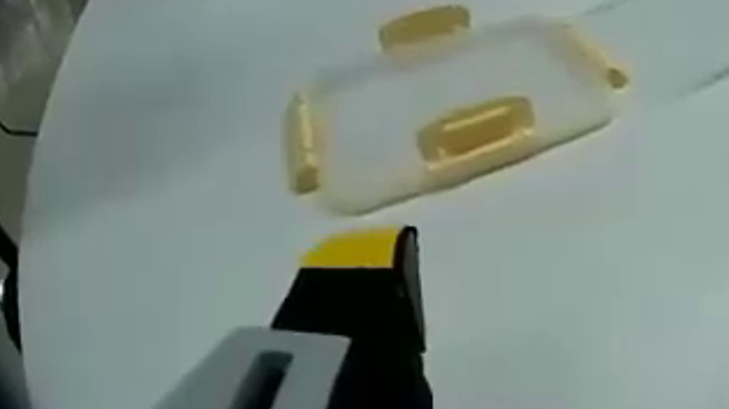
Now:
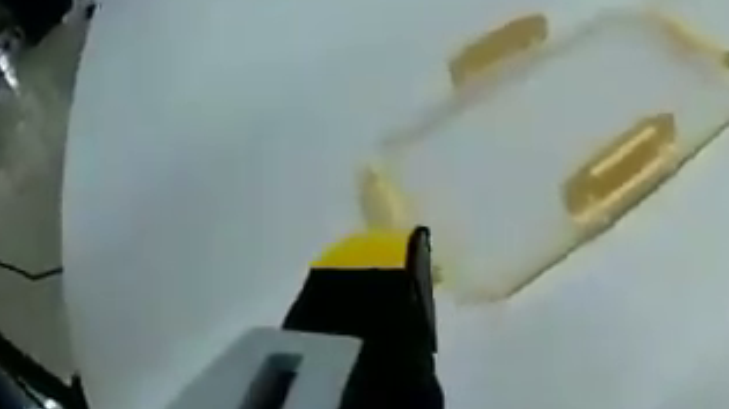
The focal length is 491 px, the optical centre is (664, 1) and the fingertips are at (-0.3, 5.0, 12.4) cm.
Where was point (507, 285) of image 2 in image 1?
[361, 206]
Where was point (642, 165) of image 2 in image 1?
[495, 137]
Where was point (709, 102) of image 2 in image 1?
[577, 106]
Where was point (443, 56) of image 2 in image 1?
[377, 24]
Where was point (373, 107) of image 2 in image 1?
[319, 56]
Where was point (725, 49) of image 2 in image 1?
[609, 67]
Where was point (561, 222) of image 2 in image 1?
[416, 166]
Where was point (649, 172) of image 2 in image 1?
[502, 145]
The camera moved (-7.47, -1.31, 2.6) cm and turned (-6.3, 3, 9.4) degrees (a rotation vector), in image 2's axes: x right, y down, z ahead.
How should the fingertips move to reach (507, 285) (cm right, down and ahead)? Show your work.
Match in image 1: (361, 206)
Lens distortion: too large to triangulate
Estimated depth ≈ 16.5 cm
Right of the camera ≈ -6.2 cm
Down from the camera ≈ 11.4 cm
Offset = (right, down, depth) - fingertips = (-6.2, 11.4, 16.5) - (-0.3, 5.0, 12.4) = (-5.9, 6.4, 4.1) cm
Between the fingers? no
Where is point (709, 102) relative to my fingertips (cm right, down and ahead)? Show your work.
Match in image 1: (577, 106)
Lens distortion: small
With the camera's turn undone = (577, 106) rotated by (6.3, -3, -9.4) degrees = (566, 66)
Parallax in x = 566 - 709 = -143 px
Pixels from centre = 566 - 664 = -98 px
Depth = (focal length × move right - pixels from centre × move ahead) / parallax = (491 × (-7.47) - (-98) × 2.6) / (-143) = (-3667.77 - (-254.8)) / (-143) = -3412.97 / (-143) = 23.9 cm
Right of the camera = (x - centre x) × depth / focal length = (709 - 664) × 23.9 / 491 = 2.2 cm
Down from the camera = (y - centre y) × depth / focal length = (102 - 1) × 23.9 / 491 = 4.9 cm
Offset = (right, down, depth) - fingertips = (2.2, 4.9, 23.9) - (-0.3, 5.0, 12.4) = (2.5, -0.1, 11.5) cm
Between the fingers? no
